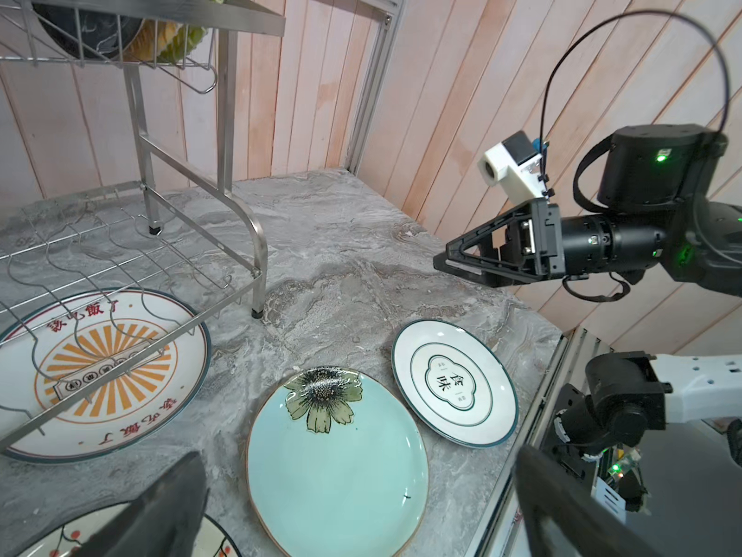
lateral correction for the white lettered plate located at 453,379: right
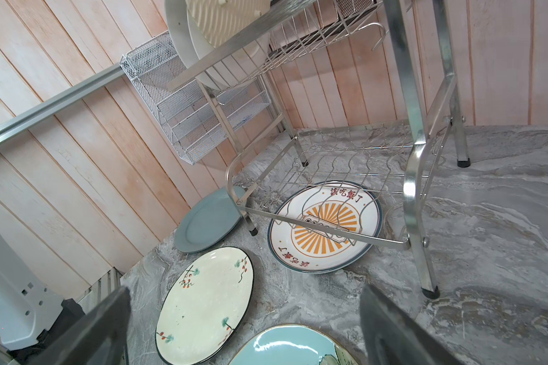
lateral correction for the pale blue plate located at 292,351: right
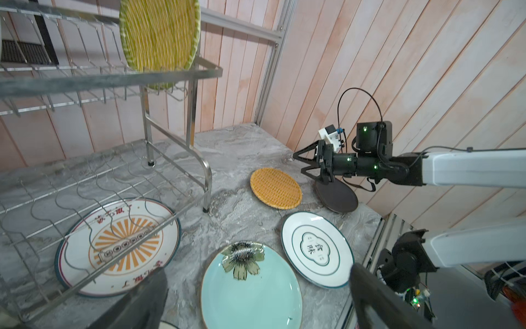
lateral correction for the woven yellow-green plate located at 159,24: left
